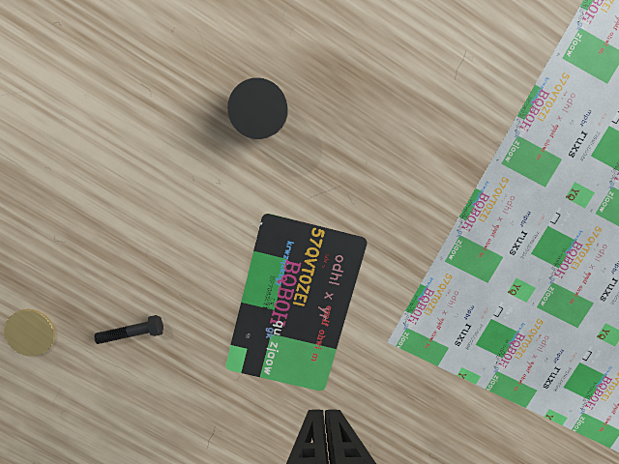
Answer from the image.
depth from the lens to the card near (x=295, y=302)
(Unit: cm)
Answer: 26.0 cm or so.
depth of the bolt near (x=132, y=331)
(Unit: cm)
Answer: 25.3 cm or so.
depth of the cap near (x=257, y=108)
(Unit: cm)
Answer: 21.4 cm or so.
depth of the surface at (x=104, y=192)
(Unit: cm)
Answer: 24.6 cm or so.
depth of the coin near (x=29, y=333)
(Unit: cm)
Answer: 25.7 cm or so.
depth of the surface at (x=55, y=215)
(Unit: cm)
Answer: 24.7 cm or so.
